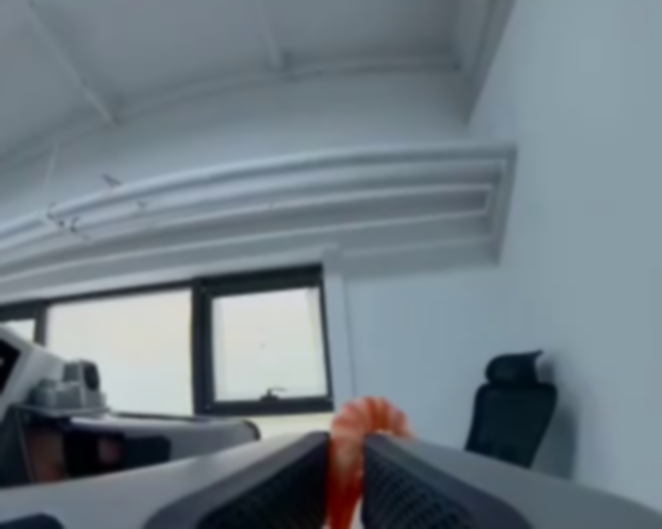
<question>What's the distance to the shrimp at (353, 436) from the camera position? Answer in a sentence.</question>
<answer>It's about 0.3 ft away.</answer>
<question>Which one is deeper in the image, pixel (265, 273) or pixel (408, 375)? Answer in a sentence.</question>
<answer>It would be pixel (265, 273).</answer>
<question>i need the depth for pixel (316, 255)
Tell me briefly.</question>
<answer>Roughly 6.3 ft.</answer>
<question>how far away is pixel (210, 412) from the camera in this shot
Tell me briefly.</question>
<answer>Approximately 6.2 ft.</answer>
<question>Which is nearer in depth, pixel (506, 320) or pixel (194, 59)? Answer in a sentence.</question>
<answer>It's pixel (506, 320).</answer>
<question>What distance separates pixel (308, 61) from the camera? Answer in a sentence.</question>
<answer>It's about 7.3 ft away.</answer>
